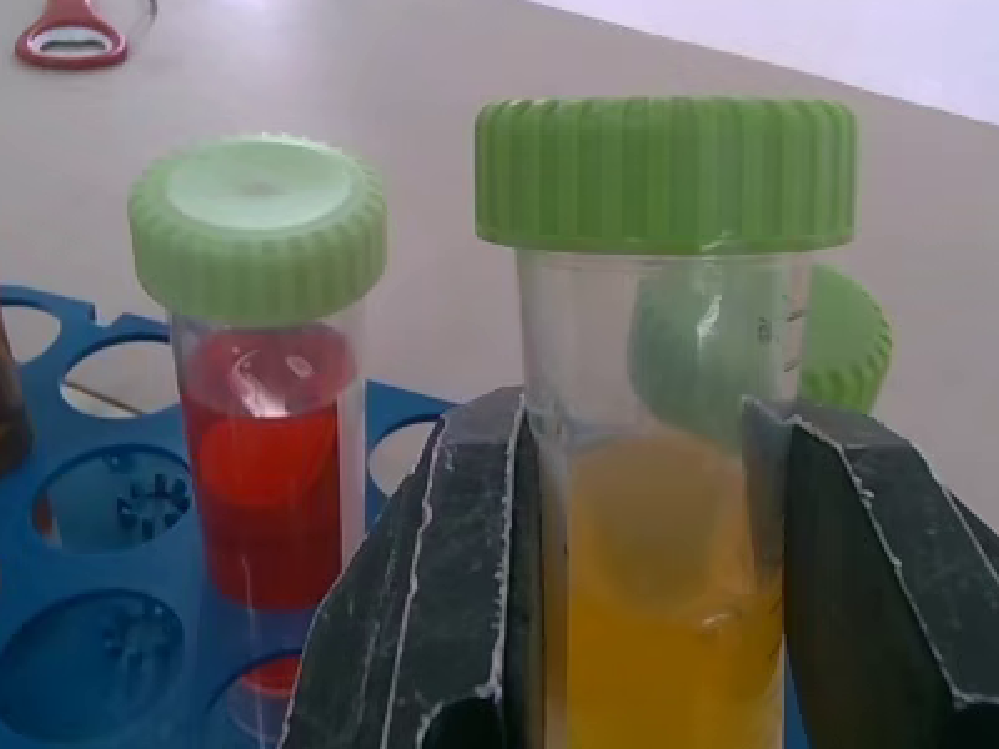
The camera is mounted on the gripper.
[INFO] the green cap at (258, 228) breadth: 1.3 in.
